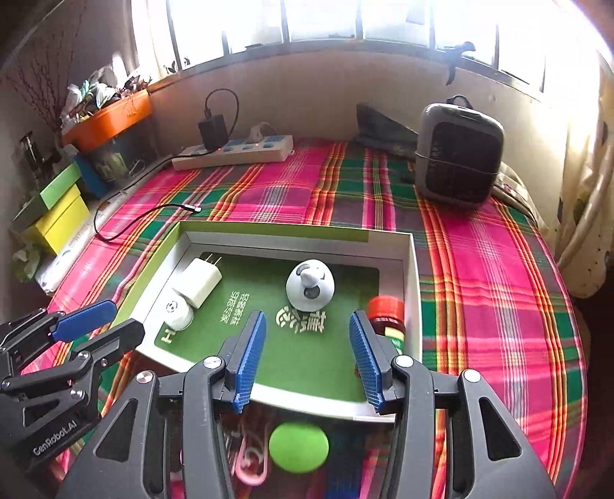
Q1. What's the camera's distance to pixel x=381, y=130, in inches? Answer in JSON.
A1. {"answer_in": 14.8}

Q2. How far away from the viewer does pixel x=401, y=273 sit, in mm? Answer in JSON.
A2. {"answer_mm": 200}

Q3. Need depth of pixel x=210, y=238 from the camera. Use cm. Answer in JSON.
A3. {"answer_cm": 24.5}

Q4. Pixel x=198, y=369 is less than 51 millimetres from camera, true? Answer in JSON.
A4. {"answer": false}

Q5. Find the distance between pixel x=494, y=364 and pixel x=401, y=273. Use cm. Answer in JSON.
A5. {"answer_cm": 12.2}

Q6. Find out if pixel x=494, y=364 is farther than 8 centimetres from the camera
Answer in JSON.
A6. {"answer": true}

